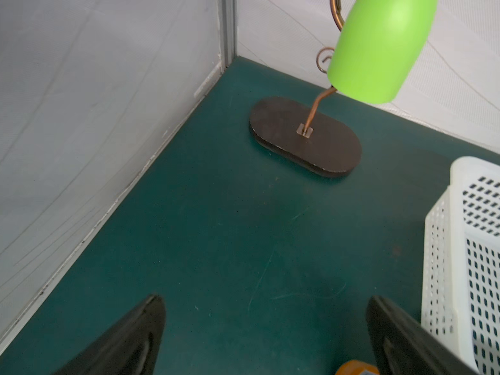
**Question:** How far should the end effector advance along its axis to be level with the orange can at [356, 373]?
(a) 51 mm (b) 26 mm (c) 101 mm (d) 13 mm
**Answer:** a

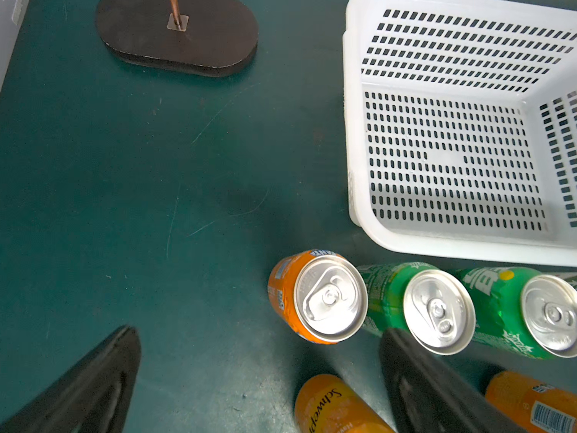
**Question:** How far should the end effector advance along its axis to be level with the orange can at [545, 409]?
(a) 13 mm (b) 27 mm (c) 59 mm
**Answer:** c

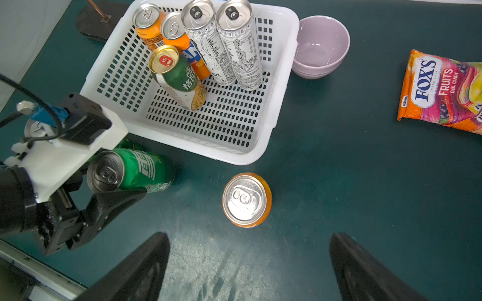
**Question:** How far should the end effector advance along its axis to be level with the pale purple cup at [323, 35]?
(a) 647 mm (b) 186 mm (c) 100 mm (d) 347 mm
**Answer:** d

